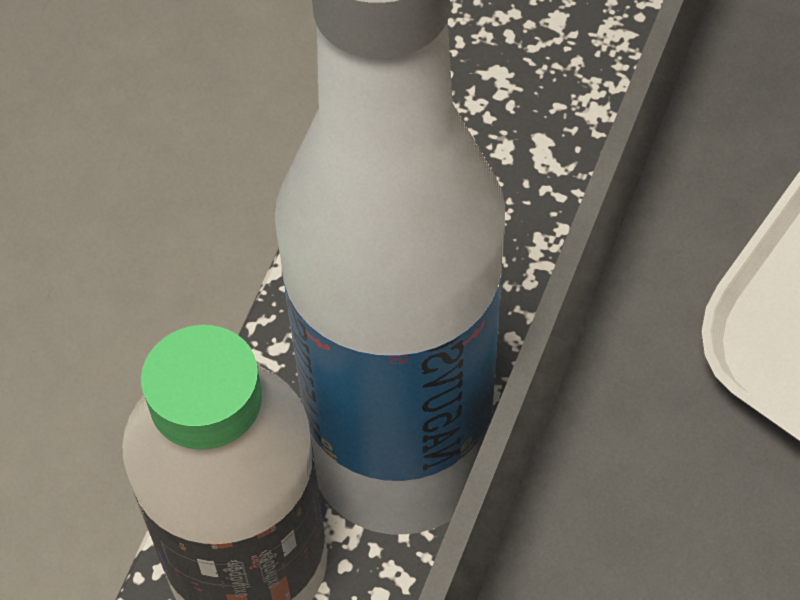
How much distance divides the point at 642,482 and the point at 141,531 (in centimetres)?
104.9

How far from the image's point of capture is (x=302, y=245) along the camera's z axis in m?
0.383

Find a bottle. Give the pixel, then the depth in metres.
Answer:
(225, 472), 0.404 metres

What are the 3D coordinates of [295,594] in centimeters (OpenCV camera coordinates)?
(-3.2, 9.1, 47.1)

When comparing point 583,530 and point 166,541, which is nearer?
point 166,541

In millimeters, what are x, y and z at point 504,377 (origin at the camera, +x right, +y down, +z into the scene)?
(36, 27, 529)

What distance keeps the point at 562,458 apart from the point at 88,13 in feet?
4.814

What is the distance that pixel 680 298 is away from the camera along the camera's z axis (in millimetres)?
542

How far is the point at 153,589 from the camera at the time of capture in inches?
19.29

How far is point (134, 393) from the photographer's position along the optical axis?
5.146ft

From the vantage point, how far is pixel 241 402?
390mm

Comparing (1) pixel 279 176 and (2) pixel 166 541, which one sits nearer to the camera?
(2) pixel 166 541

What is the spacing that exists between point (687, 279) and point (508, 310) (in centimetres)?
6.5

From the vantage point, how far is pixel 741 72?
0.598m

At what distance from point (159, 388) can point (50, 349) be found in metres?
1.244

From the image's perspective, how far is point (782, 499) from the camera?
0.500 m

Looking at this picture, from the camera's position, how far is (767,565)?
487 mm

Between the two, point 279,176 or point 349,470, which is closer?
point 349,470
